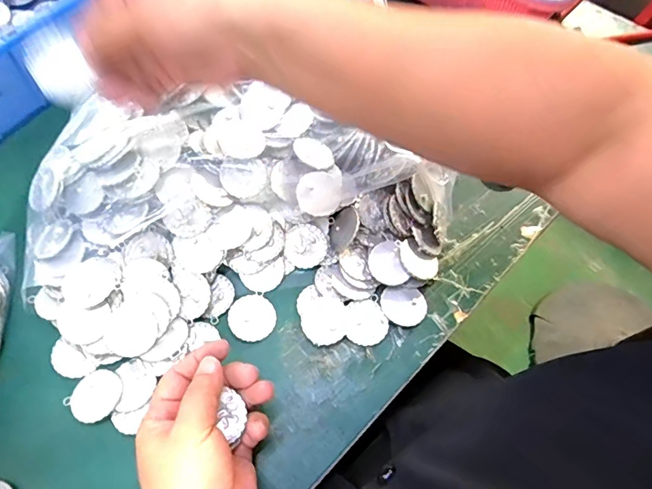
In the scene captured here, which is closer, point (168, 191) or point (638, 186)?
point (638, 186)

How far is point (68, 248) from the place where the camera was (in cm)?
34.2

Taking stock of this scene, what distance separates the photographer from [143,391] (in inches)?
12.56

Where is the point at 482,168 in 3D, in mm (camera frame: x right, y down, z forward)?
(95, -46, 276)

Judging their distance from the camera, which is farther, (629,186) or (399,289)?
(399,289)

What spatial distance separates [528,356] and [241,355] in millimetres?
969

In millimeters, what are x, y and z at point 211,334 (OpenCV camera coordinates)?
(-90, 71, 349)

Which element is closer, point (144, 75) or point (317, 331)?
point (144, 75)

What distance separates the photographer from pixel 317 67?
0.247m

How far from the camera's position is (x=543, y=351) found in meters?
1.154

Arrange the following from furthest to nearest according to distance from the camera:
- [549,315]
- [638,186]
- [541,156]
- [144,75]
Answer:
[549,315] > [144,75] > [541,156] > [638,186]

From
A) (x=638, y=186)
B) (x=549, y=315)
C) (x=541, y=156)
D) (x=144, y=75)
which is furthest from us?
(x=549, y=315)

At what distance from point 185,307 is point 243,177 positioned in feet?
0.377

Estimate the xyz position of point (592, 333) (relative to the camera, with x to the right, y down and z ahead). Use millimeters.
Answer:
(629, 211, 1086)

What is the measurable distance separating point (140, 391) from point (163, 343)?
0.037m

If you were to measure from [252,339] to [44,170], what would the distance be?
21.5 cm

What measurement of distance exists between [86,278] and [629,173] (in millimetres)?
355

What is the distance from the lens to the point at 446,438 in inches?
9.54

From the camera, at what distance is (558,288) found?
107.8cm

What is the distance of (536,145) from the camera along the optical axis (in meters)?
0.253

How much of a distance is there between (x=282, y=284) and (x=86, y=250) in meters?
0.158

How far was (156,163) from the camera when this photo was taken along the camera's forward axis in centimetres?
34.4

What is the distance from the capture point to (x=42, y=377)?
12.83 inches
